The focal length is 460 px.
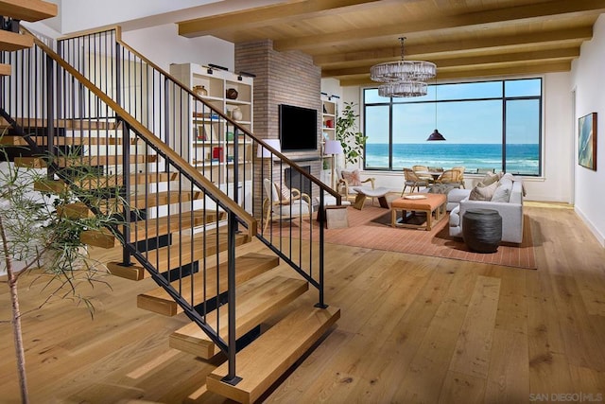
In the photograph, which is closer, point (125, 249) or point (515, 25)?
point (125, 249)

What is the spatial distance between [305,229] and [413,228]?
170 centimetres

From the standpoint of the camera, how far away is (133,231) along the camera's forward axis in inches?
122

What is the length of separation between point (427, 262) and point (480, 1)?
326cm

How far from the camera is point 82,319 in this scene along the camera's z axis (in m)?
3.52

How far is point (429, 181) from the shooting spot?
1009 centimetres

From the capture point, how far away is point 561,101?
10.3 m

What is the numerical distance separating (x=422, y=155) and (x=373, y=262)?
2263 centimetres

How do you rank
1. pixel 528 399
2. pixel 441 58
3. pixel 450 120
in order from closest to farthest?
1. pixel 528 399
2. pixel 441 58
3. pixel 450 120

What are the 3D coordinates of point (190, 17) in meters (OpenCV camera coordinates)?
(-1.36, -2.24, 5.61)

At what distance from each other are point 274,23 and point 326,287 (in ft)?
11.8

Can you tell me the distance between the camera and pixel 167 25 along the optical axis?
21.7 feet

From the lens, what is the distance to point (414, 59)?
363 inches

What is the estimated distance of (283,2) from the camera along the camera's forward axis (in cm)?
501

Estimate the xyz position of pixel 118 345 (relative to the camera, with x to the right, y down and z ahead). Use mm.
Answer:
(-1222, 955, 3062)

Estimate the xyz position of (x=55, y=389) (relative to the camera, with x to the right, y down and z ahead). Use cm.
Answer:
(-134, 102, 251)

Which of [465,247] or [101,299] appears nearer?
[101,299]

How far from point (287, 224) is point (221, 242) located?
12.7 ft

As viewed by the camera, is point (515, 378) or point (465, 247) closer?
point (515, 378)

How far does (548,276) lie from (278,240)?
326 cm

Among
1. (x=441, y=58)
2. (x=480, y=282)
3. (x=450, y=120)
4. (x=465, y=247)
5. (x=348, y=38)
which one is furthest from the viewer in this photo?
(x=450, y=120)

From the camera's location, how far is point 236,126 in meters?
3.63

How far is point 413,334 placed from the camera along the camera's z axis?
326 centimetres
